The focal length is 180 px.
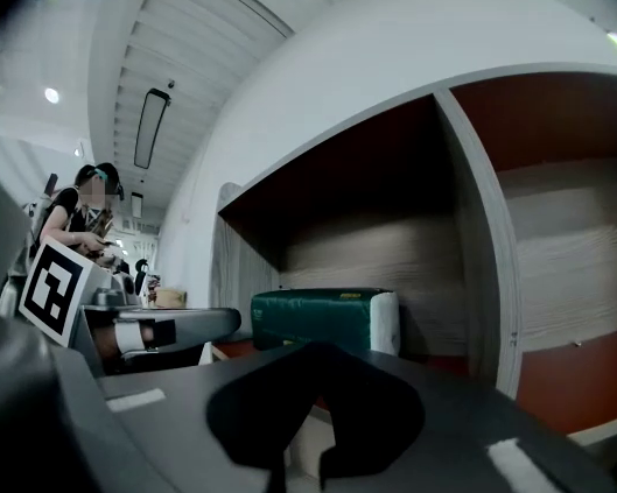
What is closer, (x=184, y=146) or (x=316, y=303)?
(x=316, y=303)

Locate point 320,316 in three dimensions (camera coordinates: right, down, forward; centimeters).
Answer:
(0.9, 6.0, 14.2)

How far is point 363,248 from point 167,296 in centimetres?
96.1

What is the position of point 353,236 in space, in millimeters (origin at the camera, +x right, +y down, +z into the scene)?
(66, -16, 250)

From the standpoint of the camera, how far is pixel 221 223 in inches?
10.61

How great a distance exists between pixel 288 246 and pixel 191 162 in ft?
6.92

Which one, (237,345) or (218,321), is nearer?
(218,321)

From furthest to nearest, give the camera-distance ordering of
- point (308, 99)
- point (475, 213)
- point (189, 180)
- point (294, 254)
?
point (189, 180) > point (308, 99) > point (294, 254) > point (475, 213)

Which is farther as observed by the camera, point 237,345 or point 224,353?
point 237,345

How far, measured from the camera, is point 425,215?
0.618 ft

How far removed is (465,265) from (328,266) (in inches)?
7.28

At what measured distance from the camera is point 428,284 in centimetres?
17.2

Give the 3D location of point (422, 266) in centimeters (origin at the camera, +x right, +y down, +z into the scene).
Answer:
(13.4, 2.2, 18.0)

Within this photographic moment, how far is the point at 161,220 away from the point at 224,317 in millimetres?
4382

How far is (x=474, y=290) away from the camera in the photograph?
0.10m

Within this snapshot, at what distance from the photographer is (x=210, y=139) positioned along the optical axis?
124.9 centimetres

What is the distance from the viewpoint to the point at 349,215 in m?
0.26

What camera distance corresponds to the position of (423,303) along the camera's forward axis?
171 millimetres

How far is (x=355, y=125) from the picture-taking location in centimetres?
11.7

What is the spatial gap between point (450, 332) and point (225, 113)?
1730mm

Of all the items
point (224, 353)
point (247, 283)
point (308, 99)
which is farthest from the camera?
point (308, 99)

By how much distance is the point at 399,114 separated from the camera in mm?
101

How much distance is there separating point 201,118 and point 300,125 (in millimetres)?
1993
